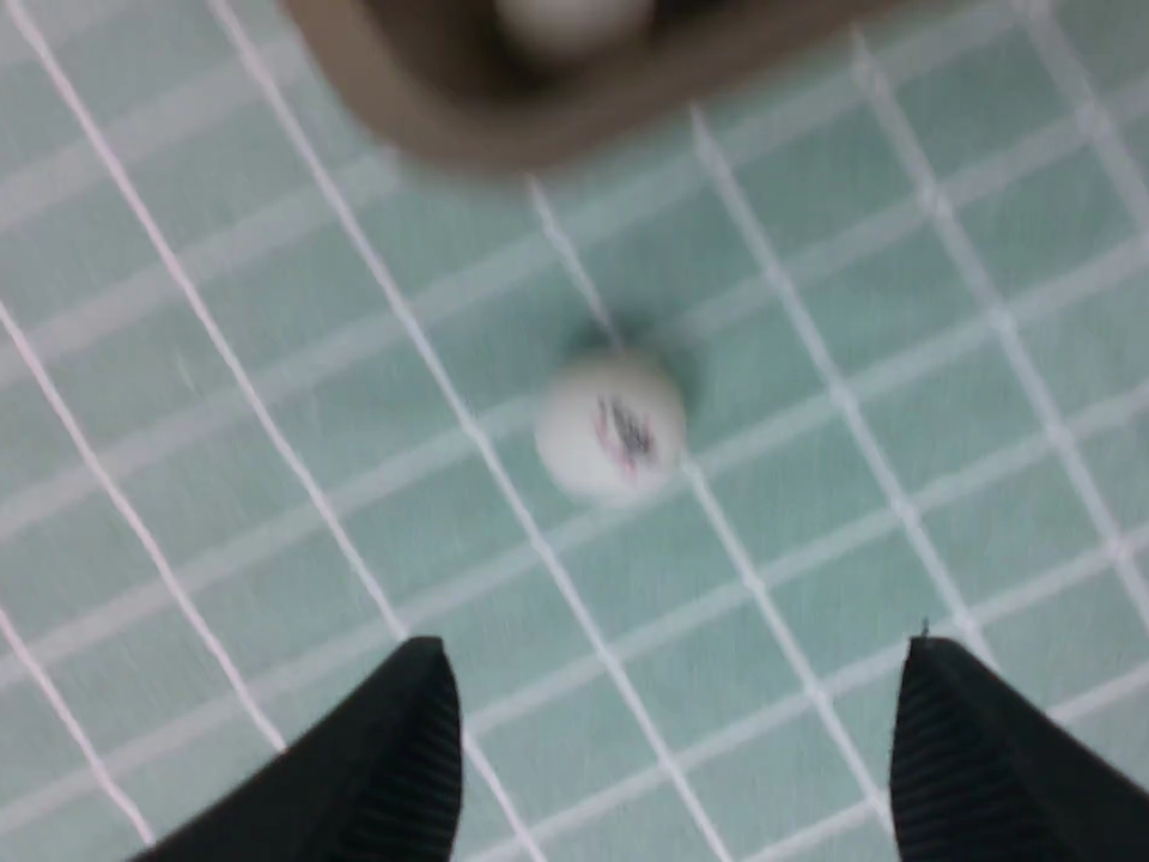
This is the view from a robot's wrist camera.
- How wide must the gripper open to fit around the white ball located at 613,411 (centimeters)?
- about 4.3 centimetres
- Range to the white ball located at 613,411 (centimeters)?
- about 30.8 centimetres
